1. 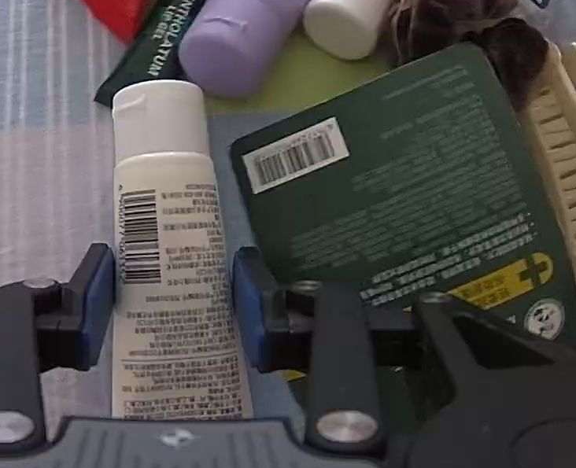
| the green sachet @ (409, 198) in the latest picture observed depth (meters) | 0.175 |
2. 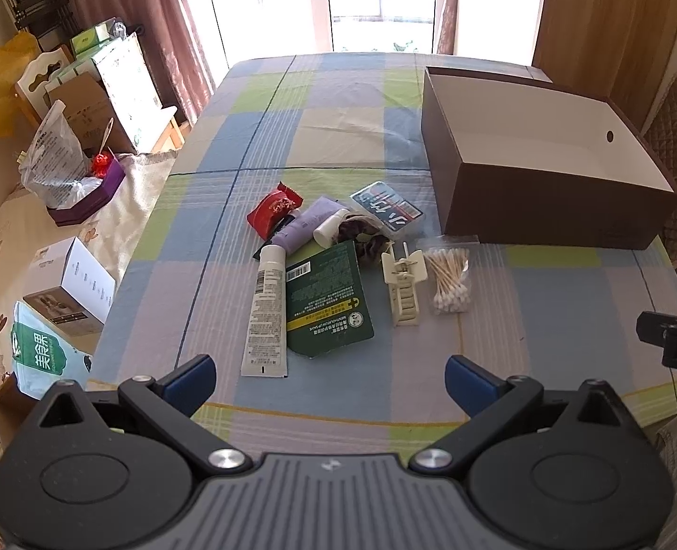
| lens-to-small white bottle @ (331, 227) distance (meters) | 0.399 |
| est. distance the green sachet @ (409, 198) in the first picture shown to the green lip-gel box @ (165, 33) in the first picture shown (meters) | 0.097 |
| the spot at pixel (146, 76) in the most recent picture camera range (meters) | 1.167 |
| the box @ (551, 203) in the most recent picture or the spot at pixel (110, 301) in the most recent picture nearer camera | box @ (551, 203) in the most recent picture |
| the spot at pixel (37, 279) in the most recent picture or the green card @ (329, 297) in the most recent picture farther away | spot at pixel (37, 279) in the most recent picture |
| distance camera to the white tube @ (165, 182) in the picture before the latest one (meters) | 0.149 |
